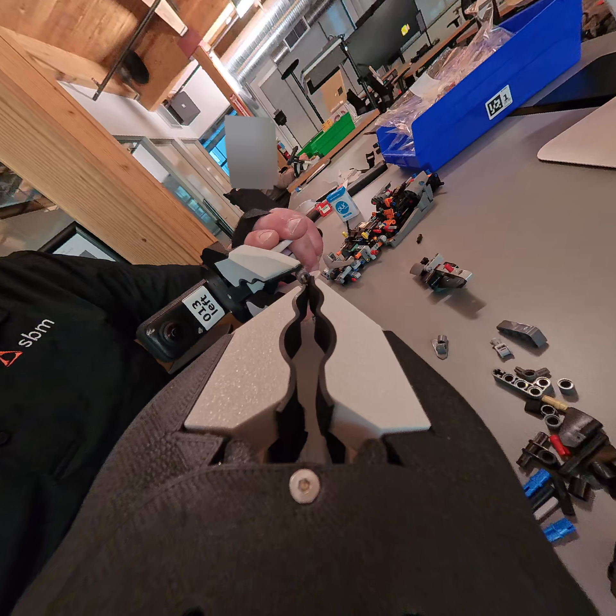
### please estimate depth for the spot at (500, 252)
approx. 10.5 in

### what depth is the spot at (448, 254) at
approx. 12.5 in

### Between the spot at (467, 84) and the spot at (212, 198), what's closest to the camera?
the spot at (467, 84)

